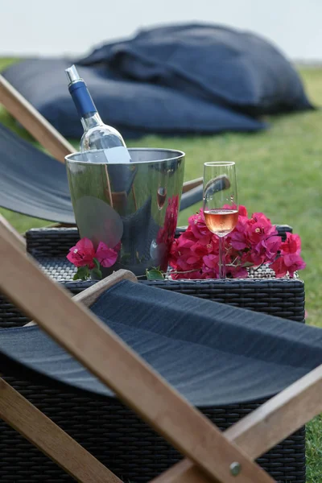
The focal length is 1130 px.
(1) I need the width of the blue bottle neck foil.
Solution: Approx. 0.03 m.
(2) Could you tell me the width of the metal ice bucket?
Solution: Approx. 0.20 m.
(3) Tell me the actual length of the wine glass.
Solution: Approx. 0.18 m.
